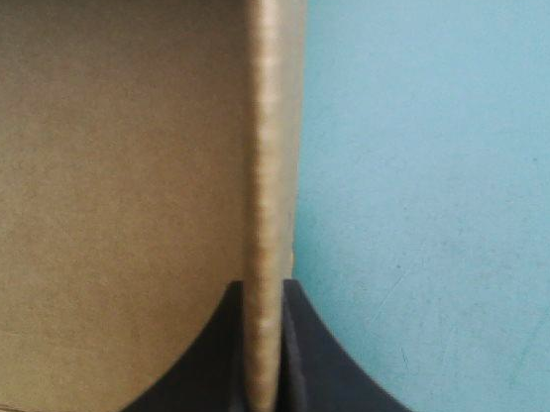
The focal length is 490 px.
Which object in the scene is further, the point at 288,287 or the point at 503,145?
the point at 503,145

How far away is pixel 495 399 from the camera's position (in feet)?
0.993

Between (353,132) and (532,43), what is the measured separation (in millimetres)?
139

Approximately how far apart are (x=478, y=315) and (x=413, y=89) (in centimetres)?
15.7

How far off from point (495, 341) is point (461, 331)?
2.0 centimetres

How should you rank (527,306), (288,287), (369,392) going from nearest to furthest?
(369,392) < (288,287) < (527,306)

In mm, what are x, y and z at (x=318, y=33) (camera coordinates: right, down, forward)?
(33, -130, 364)

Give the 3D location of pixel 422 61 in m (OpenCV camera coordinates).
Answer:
(0.105, -0.103, 0.352)

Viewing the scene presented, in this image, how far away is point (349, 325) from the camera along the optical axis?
319 mm

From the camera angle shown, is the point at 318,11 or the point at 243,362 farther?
the point at 318,11

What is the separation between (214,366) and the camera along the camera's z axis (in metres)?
0.081

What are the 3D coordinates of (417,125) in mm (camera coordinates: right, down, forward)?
(99, -56, 343)

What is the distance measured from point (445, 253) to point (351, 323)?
0.076 metres

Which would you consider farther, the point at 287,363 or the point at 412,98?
the point at 412,98

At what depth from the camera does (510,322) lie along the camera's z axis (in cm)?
31.1

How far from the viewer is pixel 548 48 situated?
13.61 inches

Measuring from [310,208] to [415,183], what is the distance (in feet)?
0.237

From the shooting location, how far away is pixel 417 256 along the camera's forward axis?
32.4cm

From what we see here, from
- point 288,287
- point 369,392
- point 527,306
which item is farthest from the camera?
point 527,306

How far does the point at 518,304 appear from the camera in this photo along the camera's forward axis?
31.3 cm

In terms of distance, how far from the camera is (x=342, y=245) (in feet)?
1.083

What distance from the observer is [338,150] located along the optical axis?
1.127 ft

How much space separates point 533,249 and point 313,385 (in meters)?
0.290
